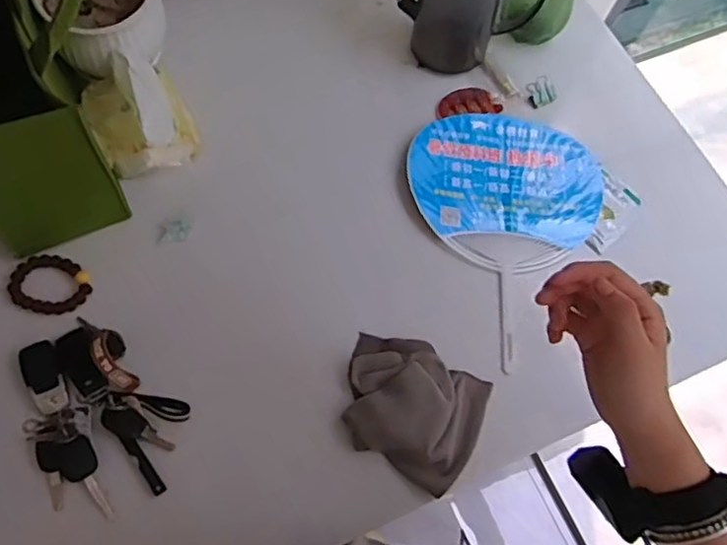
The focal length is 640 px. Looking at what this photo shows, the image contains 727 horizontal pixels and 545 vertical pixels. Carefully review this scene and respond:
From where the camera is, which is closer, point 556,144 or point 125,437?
point 125,437

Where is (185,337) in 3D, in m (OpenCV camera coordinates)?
(-0.191, 0.070, 0.683)

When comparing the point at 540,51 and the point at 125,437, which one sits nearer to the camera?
the point at 125,437

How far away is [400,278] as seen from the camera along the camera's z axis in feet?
2.328

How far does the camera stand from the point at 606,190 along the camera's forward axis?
0.783 m

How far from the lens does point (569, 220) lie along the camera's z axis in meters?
0.754

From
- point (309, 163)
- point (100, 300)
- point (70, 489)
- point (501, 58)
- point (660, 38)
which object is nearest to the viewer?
point (70, 489)

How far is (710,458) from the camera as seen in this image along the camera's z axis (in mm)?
1575

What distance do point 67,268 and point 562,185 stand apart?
565mm

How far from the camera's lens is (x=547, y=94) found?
809 millimetres

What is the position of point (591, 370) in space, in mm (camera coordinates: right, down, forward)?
(166, 71, 481)

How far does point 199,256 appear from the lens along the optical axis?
0.705 meters

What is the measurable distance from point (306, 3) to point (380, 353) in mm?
510

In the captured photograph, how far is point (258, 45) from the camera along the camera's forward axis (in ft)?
2.763

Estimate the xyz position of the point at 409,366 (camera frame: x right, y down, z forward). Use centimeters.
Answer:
(4.6, 9.5, 65.3)

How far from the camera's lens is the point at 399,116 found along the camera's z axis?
0.771 metres

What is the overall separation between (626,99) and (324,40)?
0.387 m

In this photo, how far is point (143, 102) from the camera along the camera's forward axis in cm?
67.4

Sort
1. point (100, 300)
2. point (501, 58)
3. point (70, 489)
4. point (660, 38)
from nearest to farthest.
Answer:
point (70, 489) < point (100, 300) < point (501, 58) < point (660, 38)

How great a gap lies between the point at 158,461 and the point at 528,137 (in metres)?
0.554

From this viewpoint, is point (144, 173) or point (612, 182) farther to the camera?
point (612, 182)

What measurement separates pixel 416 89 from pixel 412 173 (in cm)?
12.9

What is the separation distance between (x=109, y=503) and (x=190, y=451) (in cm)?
8.6
